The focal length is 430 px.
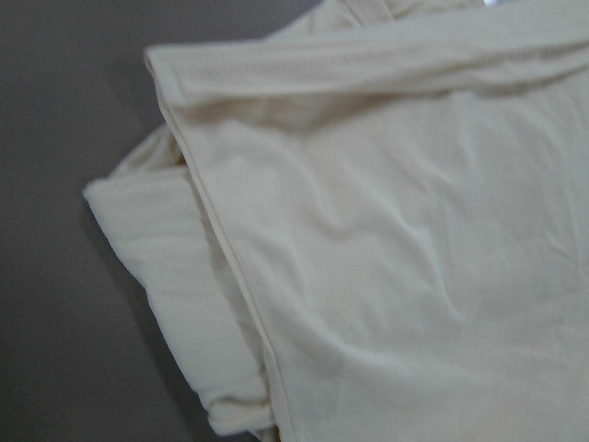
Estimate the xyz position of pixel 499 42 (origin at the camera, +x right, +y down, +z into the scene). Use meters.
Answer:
(0.121, -0.107, 0.253)

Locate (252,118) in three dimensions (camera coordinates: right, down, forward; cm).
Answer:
(-2.1, -5.3, 21.7)

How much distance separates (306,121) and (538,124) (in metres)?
0.143

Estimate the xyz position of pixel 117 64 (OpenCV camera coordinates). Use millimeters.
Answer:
(-92, -82, 222)

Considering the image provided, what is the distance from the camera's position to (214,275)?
0.656 feet

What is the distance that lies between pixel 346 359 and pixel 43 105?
0.644 feet

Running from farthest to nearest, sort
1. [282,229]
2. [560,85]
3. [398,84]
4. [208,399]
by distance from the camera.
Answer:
[560,85], [398,84], [282,229], [208,399]

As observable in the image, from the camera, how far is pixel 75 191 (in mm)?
210

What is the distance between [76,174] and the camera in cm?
21.1

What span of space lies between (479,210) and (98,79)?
0.216 metres

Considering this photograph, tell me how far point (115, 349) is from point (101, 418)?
1.24 inches

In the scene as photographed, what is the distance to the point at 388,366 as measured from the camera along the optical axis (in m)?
0.216

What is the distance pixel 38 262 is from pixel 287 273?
11.9cm

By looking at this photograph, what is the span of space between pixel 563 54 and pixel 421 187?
0.133 metres

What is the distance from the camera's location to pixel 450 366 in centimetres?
22.8

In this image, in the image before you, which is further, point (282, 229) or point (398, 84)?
point (398, 84)

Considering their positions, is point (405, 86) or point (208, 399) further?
point (405, 86)

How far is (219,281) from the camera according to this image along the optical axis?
7.88 inches

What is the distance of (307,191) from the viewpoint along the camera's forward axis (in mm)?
221

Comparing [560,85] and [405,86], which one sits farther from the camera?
[560,85]

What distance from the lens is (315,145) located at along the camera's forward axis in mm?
229

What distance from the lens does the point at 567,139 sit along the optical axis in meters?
0.259

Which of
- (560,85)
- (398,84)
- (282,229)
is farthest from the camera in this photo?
(560,85)
